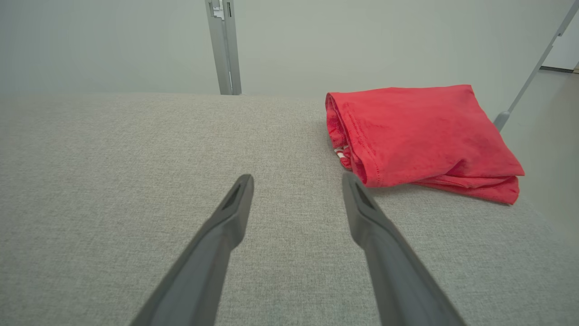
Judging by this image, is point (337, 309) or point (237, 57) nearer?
point (337, 309)

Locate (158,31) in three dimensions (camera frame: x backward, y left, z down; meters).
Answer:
(-0.581, 0.348, -0.352)

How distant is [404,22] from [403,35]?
30 millimetres

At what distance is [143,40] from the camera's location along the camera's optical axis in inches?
23.41

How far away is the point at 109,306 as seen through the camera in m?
0.153

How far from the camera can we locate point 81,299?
15.3 cm

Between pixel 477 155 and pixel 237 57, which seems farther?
pixel 237 57

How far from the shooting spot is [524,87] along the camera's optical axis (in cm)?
69.7

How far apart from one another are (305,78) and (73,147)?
56.7cm

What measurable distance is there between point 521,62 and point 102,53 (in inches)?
49.02

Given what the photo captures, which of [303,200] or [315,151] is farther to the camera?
[315,151]

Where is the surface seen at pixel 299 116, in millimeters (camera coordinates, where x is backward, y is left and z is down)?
(-359, -18, -74)

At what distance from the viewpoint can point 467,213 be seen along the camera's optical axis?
9.18 inches

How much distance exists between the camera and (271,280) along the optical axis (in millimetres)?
173

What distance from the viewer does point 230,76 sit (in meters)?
0.670

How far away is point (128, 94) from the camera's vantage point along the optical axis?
40.2 centimetres

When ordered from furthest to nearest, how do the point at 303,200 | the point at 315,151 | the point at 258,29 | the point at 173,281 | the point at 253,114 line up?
the point at 258,29
the point at 253,114
the point at 315,151
the point at 303,200
the point at 173,281

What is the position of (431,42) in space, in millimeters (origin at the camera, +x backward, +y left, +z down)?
(-606, -401, -336)

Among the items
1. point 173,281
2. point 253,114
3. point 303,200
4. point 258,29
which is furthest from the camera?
point 258,29

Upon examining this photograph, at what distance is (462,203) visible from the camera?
0.796 ft

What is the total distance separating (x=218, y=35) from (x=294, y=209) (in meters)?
0.570

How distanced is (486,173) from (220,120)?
1.147 feet

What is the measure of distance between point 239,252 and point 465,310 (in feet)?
0.607
